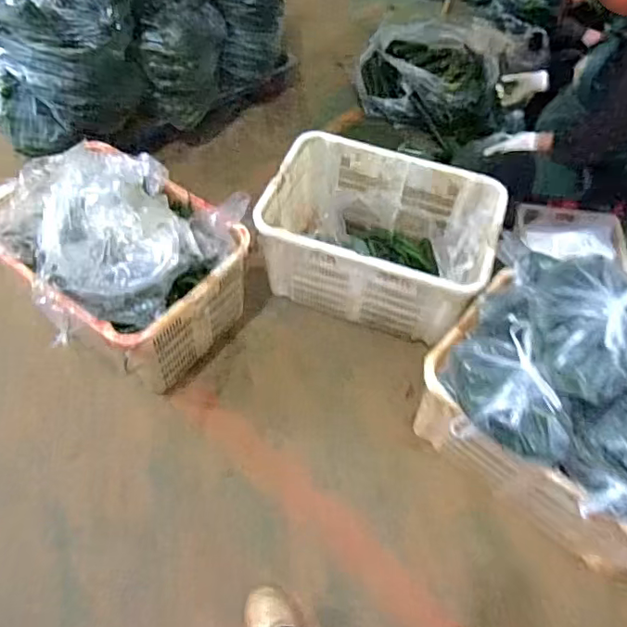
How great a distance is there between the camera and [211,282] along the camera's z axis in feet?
4.37

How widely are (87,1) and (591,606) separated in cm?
201.9

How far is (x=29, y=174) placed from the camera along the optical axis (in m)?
1.43

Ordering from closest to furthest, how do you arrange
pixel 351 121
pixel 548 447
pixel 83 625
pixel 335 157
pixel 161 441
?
1. pixel 548 447
2. pixel 83 625
3. pixel 161 441
4. pixel 335 157
5. pixel 351 121

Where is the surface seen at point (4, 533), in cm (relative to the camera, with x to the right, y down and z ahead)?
(-75.4, 53.7, 130.1)

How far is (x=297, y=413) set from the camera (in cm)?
154.1

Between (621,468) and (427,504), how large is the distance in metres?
0.53

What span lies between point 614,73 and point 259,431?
4.413ft

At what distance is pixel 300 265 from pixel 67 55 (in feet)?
3.04

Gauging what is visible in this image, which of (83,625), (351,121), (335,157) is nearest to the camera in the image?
(83,625)

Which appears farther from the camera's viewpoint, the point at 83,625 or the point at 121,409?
the point at 121,409

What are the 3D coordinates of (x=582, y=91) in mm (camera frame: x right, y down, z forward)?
(740, -612, 1469)

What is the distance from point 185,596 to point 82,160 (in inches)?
45.19

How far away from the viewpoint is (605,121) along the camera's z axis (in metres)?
1.45

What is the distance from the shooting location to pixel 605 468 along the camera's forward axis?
1.02 meters

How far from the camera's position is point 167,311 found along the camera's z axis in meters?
1.28

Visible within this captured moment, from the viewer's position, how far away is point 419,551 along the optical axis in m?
1.34

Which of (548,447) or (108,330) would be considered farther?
(108,330)

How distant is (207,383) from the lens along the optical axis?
1568 mm

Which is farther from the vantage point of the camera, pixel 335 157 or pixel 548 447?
pixel 335 157

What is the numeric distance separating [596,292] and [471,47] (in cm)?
144.3

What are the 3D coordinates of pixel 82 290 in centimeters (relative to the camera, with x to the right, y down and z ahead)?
(-53.7, -5.3, 123.8)

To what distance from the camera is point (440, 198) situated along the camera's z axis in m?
1.64
